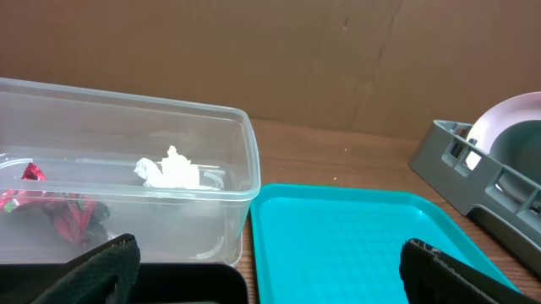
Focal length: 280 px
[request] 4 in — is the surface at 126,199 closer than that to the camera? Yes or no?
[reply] no
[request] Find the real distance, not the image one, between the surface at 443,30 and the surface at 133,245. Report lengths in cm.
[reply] 69.8 cm
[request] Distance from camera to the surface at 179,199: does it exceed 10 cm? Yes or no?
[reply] yes
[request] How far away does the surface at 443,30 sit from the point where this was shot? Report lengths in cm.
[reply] 57.6 cm
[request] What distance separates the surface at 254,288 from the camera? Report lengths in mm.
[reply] 265 mm
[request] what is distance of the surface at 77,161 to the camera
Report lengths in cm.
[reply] 36.2 cm
